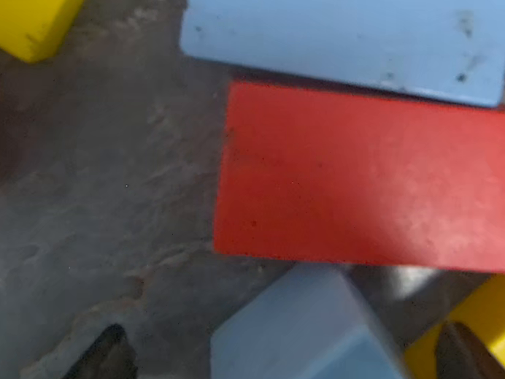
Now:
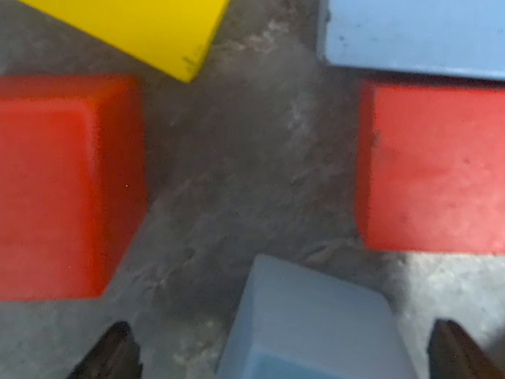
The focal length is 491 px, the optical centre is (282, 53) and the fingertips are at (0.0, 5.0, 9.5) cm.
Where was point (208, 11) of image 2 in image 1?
out of view
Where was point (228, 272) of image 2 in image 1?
[73, 273]
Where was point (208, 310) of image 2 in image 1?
[48, 314]
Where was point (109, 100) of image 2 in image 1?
out of view
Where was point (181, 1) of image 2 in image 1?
out of view
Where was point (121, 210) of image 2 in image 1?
out of view
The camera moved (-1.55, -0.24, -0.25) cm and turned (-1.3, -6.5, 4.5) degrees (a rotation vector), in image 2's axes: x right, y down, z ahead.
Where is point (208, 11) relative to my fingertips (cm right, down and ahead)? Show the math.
Same point in image 1: out of view, so can't triangulate
Depth ≈ 8.7 cm
Right of the camera = (x − centre x) × depth ÷ focal length = (208 − 282) × 8.7 ÷ 491 = -1.3 cm
Down from the camera = (y − centre y) × depth ÷ focal length = (11 − 53) × 8.7 ÷ 491 = -0.7 cm
From the fingertips = (right, down, depth) − fingertips = (-1.3, -0.7, 8.7) − (0.0, 5.0, 9.5) = (-1.3, -5.7, -0.8) cm
Between the fingers? no
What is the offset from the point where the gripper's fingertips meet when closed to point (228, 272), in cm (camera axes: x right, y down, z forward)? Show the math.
Same point in image 1: (73, 273)
Lens distortion: small
With the camera's turn undone = (73, 273) rotated by (1.3, 6.5, -4.5) degrees = (154, 265)
Parallax in x = 154 − 228 = -74 px
Pixels from centre = 154 − 282 = -128 px
Depth = (focal length × move right − pixels from centre × move ahead) ÷ parallax = (491 × (-1.55) − (-128) × (-0.25)) ÷ (-74) = (-761.05 − 32) ÷ (-74) = -793.05 ÷ (-74) = 10.7 cm
Right of the camera ≈ -1.2 cm
Down from the camera ≈ 4.5 cm
From the fingertips = (right, down, depth) − fingertips = (-1.2, 4.5, 10.7) − (0.0, 5.0, 9.5) = (-1.2, -0.5, 1.2) cm
Between the fingers? maybe
